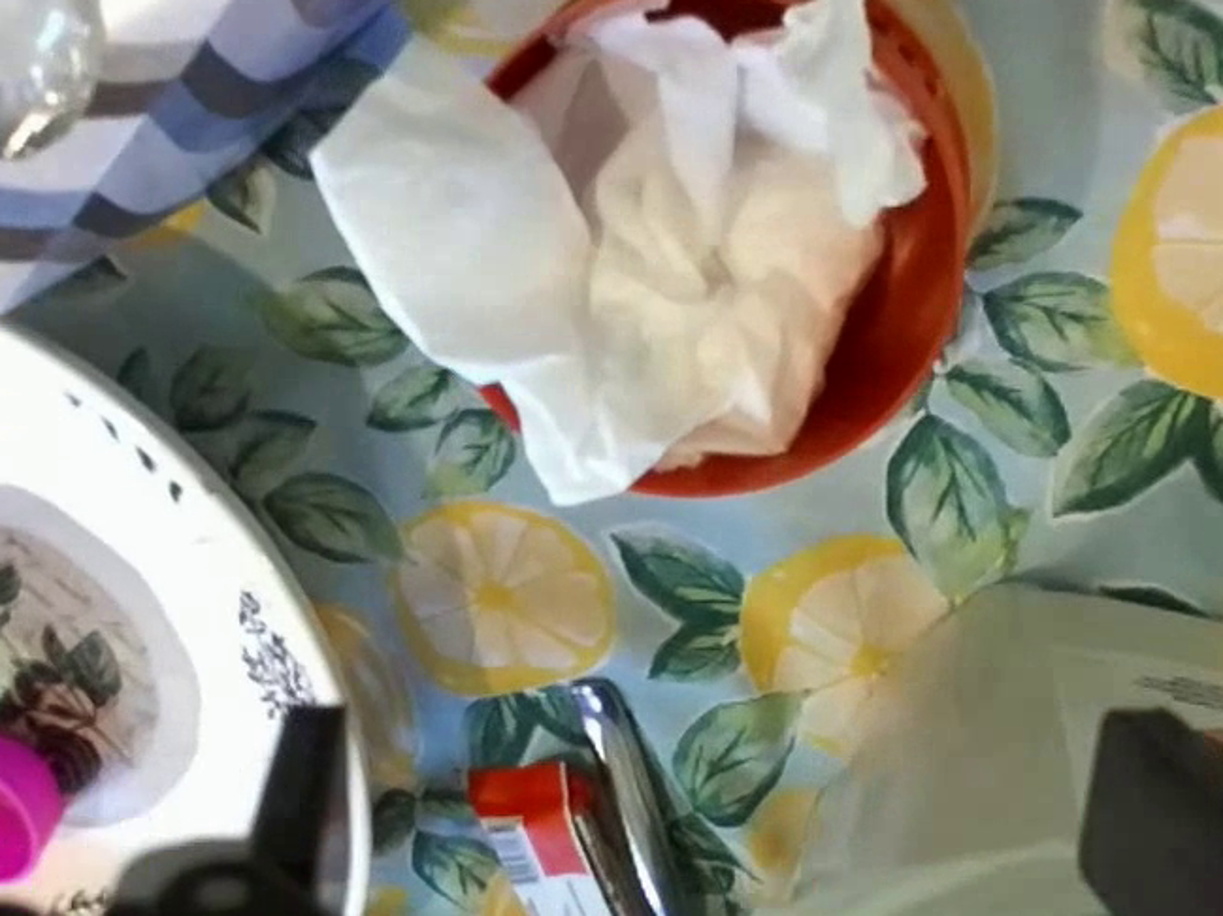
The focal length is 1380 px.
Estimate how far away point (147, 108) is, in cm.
27.3
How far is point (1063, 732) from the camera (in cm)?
30.8
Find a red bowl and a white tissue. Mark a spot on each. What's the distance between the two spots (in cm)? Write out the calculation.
Red bowl: at (897, 351), depth ≈ 32.0 cm
White tissue: at (613, 229), depth ≈ 33.2 cm
Difference in the image plane ≈ 7.2 cm
Depth difference = 33.2 − 32.0 = 1.2 cm
Total distance = √(difference in the image plane² + depth difference²) = √(7.2² + 1.2²) = 7.3 cm
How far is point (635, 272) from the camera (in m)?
0.331
